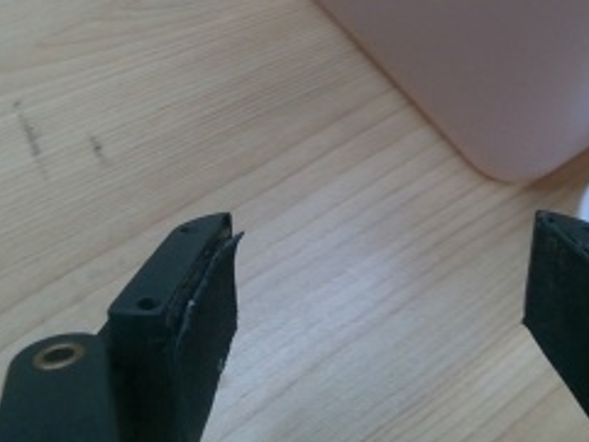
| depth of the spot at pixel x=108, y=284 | 0.184m |
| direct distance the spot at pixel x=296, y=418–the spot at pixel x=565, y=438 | 0.083m |
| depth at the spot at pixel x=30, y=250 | 0.191m |
